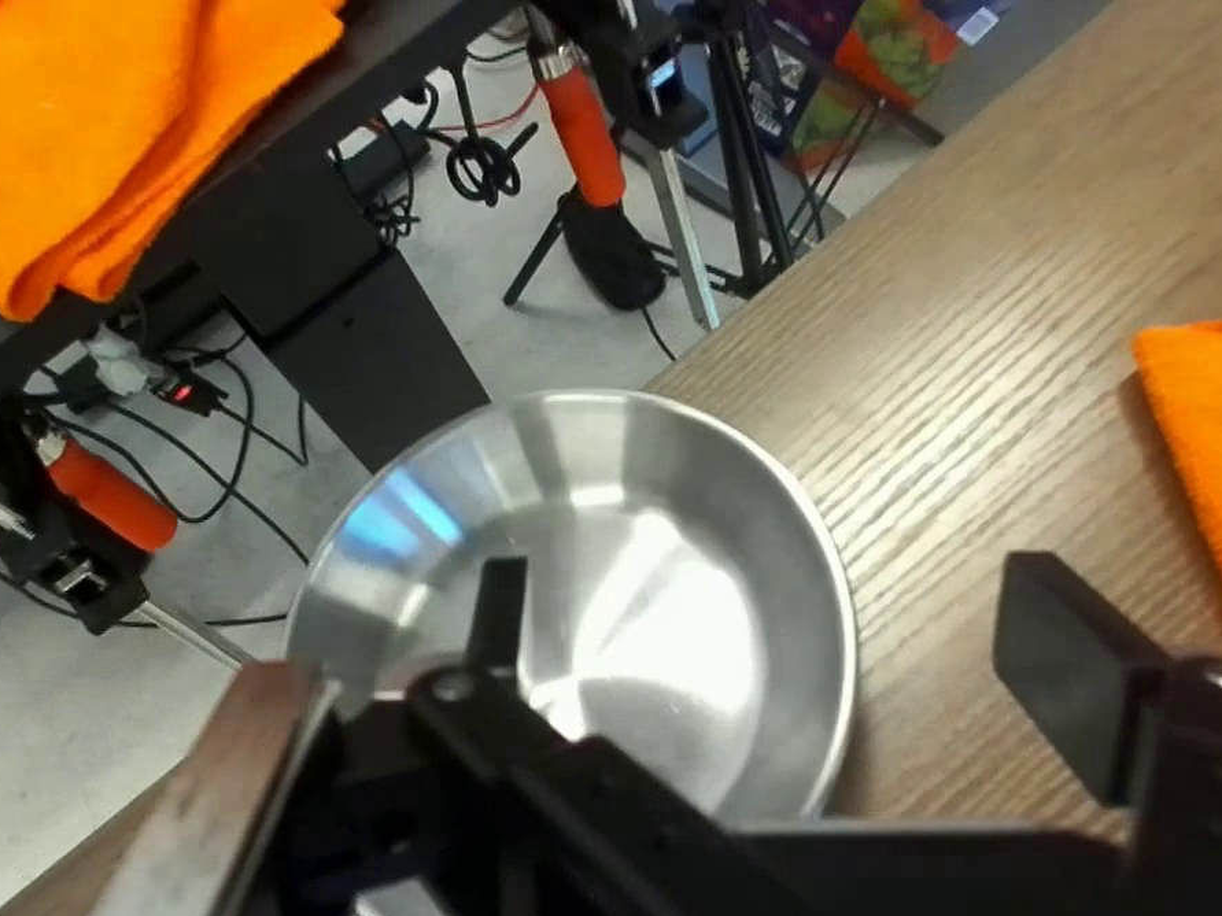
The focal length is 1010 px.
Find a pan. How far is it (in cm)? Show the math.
Location: (683, 658)
Opposite edges: (348, 510), (855, 657)
Size in the image = √((855 − 348)² + (657 − 510)²) = 528 px
Real size ≈ 13.5 cm
Depth = focal length × real size ÷ size in the image = 1010 × 13.5 ÷ 528 = 25.8 cm
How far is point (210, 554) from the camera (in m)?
1.23
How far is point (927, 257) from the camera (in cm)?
29.2
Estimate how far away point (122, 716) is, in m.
1.19
